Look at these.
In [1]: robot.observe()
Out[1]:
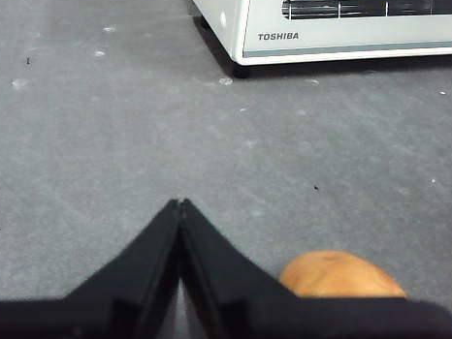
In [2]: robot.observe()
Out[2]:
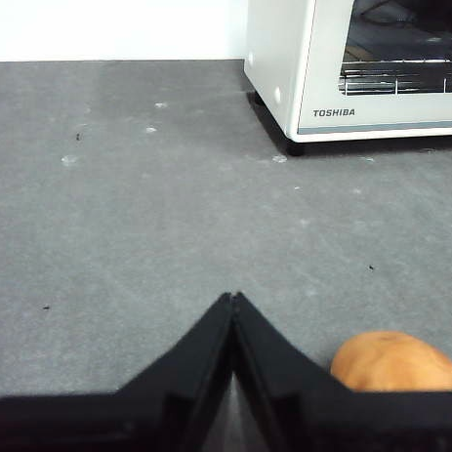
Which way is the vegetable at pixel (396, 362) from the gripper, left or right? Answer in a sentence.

Measured against the claw, the vegetable at pixel (396, 362) lies right.

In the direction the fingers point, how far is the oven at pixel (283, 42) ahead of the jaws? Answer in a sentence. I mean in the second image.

The axial distance from the jaws to the oven at pixel (283, 42) is 34.3 centimetres.

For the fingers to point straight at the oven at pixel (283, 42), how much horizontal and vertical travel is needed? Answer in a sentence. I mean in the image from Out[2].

For a straight-on approach to the oven at pixel (283, 42), shift the end effector 4.7 centimetres right and 8.0 centimetres up.

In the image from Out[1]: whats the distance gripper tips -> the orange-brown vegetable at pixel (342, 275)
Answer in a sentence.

The Euclidean distance from the gripper fingertips to the orange-brown vegetable at pixel (342, 275) is 9.9 centimetres.

